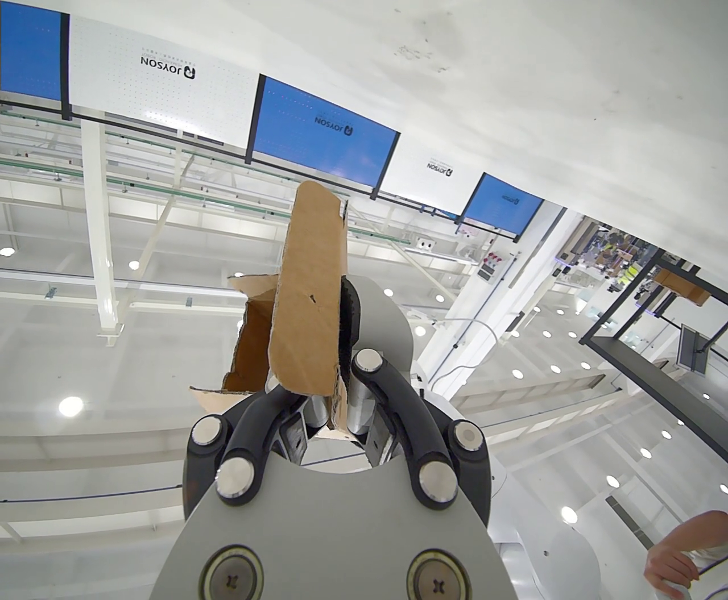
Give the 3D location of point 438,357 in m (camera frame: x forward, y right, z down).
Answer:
(3.449, 1.122, 0.905)

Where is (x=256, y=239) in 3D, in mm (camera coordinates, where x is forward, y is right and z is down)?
(4797, -1616, -811)

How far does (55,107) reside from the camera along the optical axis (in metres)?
1.804

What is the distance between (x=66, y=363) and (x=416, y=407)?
450.4 centimetres

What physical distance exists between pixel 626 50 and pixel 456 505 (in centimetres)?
11.7

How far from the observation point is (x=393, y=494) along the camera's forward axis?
0.190 ft

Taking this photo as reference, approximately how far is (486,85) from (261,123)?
7.925ft

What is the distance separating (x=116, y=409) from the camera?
2.961 m

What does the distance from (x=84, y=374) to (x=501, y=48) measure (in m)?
4.409

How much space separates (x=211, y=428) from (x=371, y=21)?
0.154 meters

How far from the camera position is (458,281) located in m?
5.104

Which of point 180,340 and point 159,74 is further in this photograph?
point 180,340

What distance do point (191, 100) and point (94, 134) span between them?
0.930m

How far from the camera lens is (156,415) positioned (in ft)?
10.000

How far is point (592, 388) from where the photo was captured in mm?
4846

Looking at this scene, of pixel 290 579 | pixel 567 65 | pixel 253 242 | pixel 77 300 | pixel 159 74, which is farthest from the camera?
pixel 253 242

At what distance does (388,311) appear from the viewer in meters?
0.103

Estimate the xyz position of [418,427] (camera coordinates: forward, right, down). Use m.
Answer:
(0.069, 0.018, 0.036)

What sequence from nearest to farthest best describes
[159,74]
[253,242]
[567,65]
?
[567,65]
[159,74]
[253,242]

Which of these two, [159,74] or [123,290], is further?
[123,290]

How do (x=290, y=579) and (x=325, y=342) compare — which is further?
(x=325, y=342)

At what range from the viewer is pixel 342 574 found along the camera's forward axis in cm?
4.8

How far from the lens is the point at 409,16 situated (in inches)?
3.47
